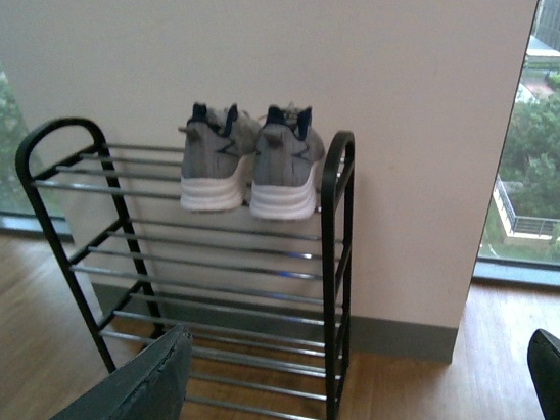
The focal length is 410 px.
Measured across, the grey sneaker @ 221,136 comes to 88 millimetres.
